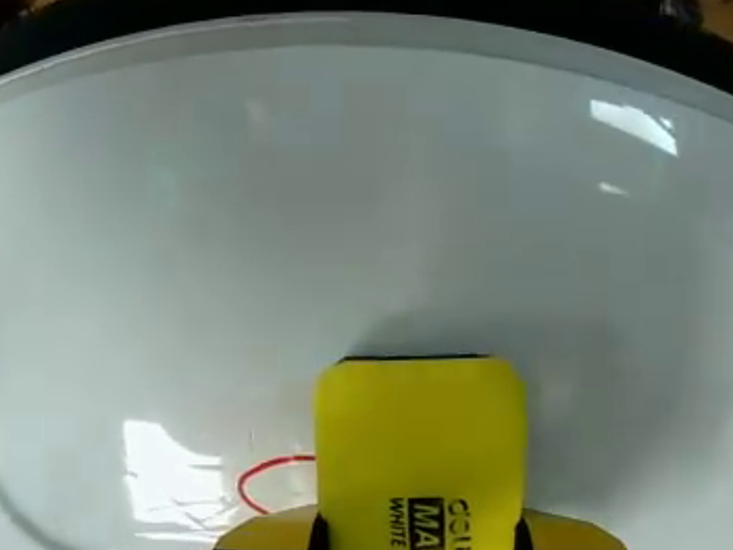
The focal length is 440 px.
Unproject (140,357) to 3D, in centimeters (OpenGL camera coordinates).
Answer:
(-7.2, -2.4, -12.4)

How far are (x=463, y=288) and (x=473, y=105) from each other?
0.060 metres

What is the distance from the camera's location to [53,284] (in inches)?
5.04

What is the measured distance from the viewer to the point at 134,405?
0.122 metres

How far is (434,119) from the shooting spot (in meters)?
0.131

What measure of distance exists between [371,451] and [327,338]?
0.137ft

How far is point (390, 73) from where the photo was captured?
0.133 meters

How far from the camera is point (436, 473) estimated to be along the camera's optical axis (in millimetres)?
85

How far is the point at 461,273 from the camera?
125 mm

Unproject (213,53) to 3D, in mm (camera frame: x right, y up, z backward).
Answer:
(-56, 80, -136)

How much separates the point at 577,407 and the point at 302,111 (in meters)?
0.126

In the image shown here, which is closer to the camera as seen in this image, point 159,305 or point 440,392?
point 440,392

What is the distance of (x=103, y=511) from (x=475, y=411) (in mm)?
132

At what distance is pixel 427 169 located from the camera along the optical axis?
12.9cm

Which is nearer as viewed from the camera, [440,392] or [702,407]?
[440,392]

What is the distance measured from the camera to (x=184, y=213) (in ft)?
0.424
